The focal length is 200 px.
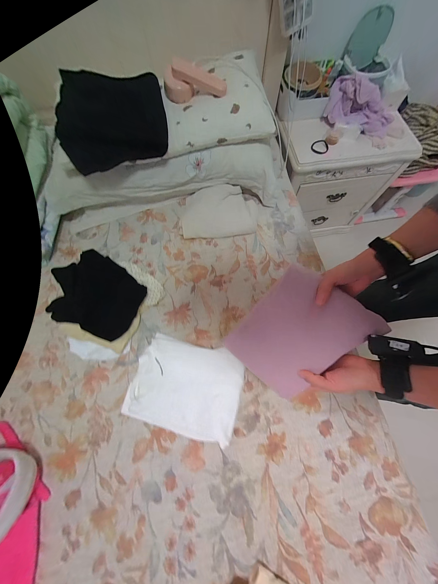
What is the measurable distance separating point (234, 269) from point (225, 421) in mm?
408

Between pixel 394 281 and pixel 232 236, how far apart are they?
445 mm

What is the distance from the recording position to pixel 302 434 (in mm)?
486

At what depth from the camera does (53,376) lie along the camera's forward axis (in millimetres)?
549

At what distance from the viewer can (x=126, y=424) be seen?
0.501 m

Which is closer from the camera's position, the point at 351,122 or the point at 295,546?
the point at 295,546

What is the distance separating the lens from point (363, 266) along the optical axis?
0.363 meters

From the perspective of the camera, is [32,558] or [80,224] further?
[80,224]

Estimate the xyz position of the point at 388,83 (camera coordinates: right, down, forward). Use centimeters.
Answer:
(69.0, -85.1, 82.1)

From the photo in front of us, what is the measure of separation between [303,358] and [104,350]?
0.502m

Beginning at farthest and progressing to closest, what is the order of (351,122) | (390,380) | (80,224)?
(351,122), (80,224), (390,380)

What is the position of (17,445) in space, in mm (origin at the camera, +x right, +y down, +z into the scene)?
(-490, 372, 489)

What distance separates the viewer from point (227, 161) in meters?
0.598

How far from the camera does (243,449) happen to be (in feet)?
1.565

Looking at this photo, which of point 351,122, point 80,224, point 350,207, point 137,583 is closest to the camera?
point 137,583

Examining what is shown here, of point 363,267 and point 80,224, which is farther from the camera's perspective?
point 80,224

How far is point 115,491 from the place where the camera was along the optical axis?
1.508ft

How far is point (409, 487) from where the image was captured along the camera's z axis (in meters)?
0.453

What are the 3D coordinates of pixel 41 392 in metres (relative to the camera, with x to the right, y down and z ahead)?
(-0.470, 0.267, 0.535)

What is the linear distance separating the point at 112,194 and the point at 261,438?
2.650 feet

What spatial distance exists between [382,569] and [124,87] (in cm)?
123.2

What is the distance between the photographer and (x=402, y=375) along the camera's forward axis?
1.064ft

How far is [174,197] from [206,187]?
0.403ft
